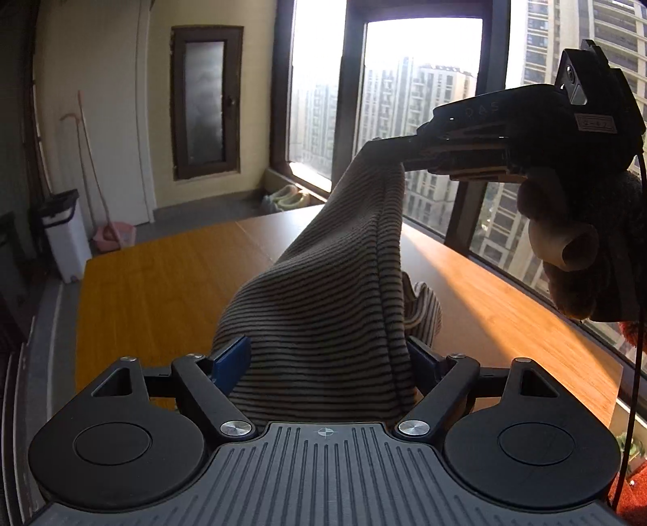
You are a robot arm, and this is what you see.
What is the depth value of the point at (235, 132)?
181.8 cm.

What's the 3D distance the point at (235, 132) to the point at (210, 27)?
77.5 cm.

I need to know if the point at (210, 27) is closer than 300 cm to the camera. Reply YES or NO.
YES.

